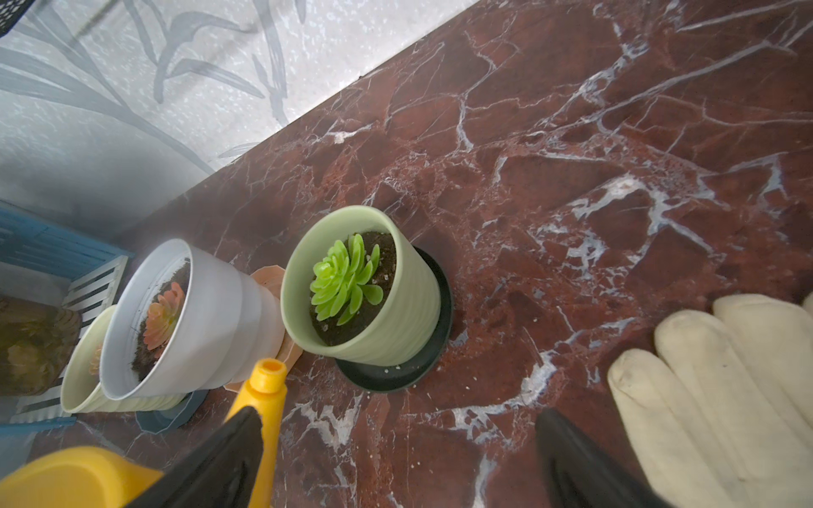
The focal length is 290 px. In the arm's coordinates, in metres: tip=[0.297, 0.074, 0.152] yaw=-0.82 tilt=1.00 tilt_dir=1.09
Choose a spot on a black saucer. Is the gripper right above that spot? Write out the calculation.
Black saucer: at (382, 379)
Going straight down, the gripper lands at: (489, 412)
Offset right in the image ~ -0.088 m
Offset up in the image ~ 0.023 m
Image right, in the arm's axes = (cos(yaw), sin(yaw)) = (cos(-0.82), sin(-0.82)) = (0.682, -0.731)
Image up, in the arm's axes = (-sin(yaw), cos(yaw)) = (0.731, 0.682)
Move = offset right * image right + offset up * image up = -0.088 * (0.682, -0.731) + 0.023 * (0.731, 0.682) = (-0.043, 0.080) m
Goal = tip + move = (0.297, 0.074) + (-0.043, 0.080) = (0.254, 0.154) m
Length of the move = sqrt((-0.043)**2 + 0.080**2) = 0.091 m
Lined up (within 0.02 m)? 0.091 >= 0.02, so no
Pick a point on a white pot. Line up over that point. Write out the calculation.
White pot: at (230, 329)
Going straight down, the gripper lands at: (489, 412)
Offset right in the image ~ -0.196 m
Offset up in the image ~ 0.058 m
Image right, in the arm's axes = (cos(yaw), sin(yaw)) = (cos(-0.82), sin(-0.82)) = (0.682, -0.731)
Image up, in the arm's axes = (-sin(yaw), cos(yaw)) = (0.731, 0.682)
Move = offset right * image right + offset up * image up = -0.196 * (0.682, -0.731) + 0.058 * (0.731, 0.682) = (-0.091, 0.183) m
Goal = tip + move = (0.297, 0.074) + (-0.091, 0.183) = (0.206, 0.257) m
Length of the move = sqrt((-0.091)**2 + 0.183**2) = 0.204 m
Lined up to begin with (within 0.02 m)? 0.204 >= 0.02, so no
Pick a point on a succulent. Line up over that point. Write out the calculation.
Succulent: at (340, 284)
Going straight down, the gripper lands at: (489, 412)
Offset right in the image ~ -0.078 m
Offset up in the image ~ 0.077 m
Image right, in the arm's axes = (cos(yaw), sin(yaw)) = (cos(-0.82), sin(-0.82)) = (0.682, -0.731)
Image up, in the arm's axes = (-sin(yaw), cos(yaw)) = (0.731, 0.682)
Move = offset right * image right + offset up * image up = -0.078 * (0.682, -0.731) + 0.077 * (0.731, 0.682) = (0.003, 0.110) m
Goal = tip + move = (0.297, 0.074) + (0.003, 0.110) = (0.300, 0.184) m
Length of the move = sqrt(0.003**2 + 0.110**2) = 0.110 m
Lined up to begin with (within 0.02 m)? 0.110 >= 0.02, so no
